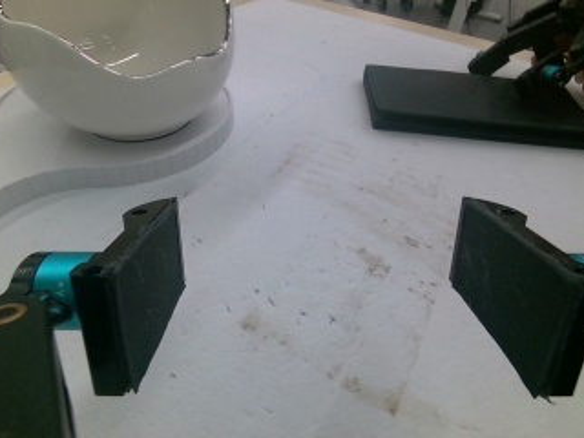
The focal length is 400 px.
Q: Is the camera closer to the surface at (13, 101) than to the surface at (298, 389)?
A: No.
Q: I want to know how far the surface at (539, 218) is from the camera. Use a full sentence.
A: The scene depth at the surface at (539, 218) is 259mm.
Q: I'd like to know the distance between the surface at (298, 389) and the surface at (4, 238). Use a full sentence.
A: The surface at (4, 238) lies at a distance from the surface at (298, 389) of about 170mm.
